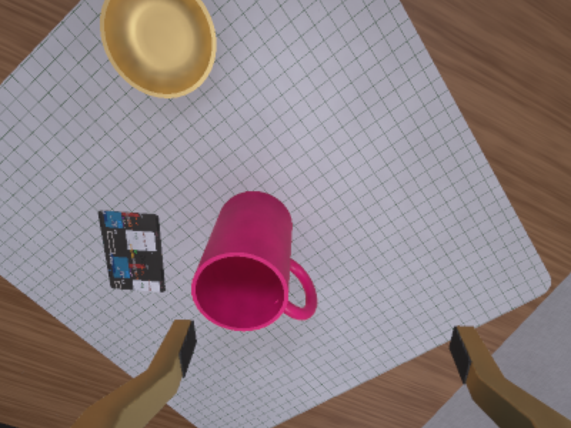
how much sideways and how much vertical for the gripper to target the bowl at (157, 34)
Report lengths in mm. Just the number. Use signs: + is right and up. (-117, 93)
How far from the camera would you say the bowl is, in mm? Just the number. 307
Relative to the gripper's current aim, how far over and up or down is the spot at (100, 335), in mm? Just the number. Count right and up as positive. (-227, -196)
Aligning with the spot at (211, 136). Lateral correction? Vertical correction, in mm? Just the number. Use signs: + is right and up. (-86, 19)
Which way to the card from the tool tip, left or right? left
How much reach is still needed along the approach axis to get level with the card, in mm? Just the number. 212
How far is the mug from me, looking through this camera, in mm? Just the number. 363
I'm aiming for the mug: left or right from here? left
